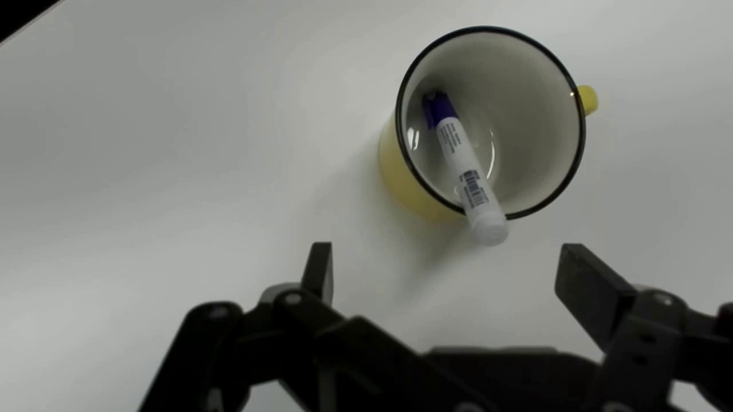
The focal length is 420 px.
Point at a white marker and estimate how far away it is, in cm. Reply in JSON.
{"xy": [487, 219], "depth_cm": 17.9}
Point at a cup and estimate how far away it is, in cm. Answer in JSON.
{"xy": [523, 106], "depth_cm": 24.3}
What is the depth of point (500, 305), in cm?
28.8
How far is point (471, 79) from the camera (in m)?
0.250
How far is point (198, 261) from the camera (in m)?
0.262
